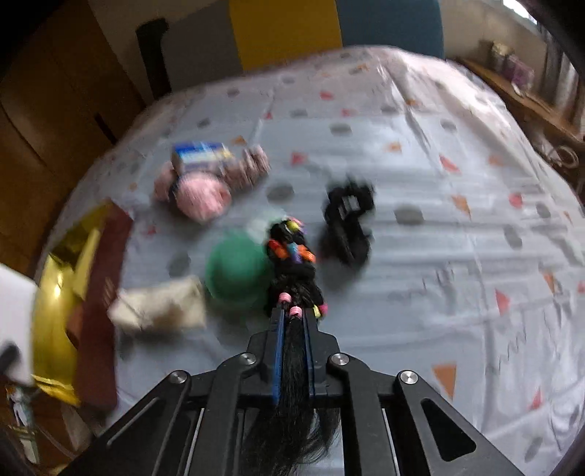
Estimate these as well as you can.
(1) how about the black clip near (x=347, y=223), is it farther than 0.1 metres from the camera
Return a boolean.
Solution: True
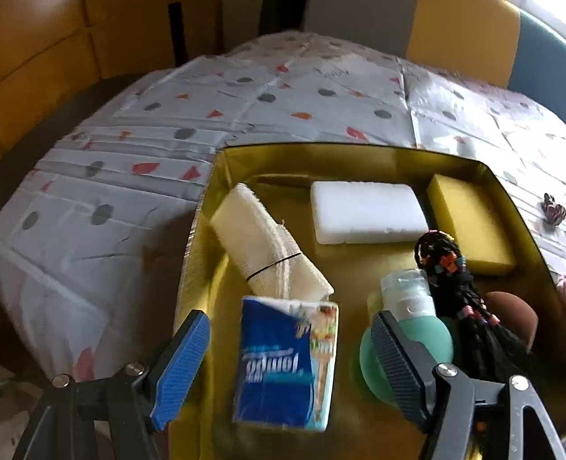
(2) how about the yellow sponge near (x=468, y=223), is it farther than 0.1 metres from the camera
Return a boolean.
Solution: True
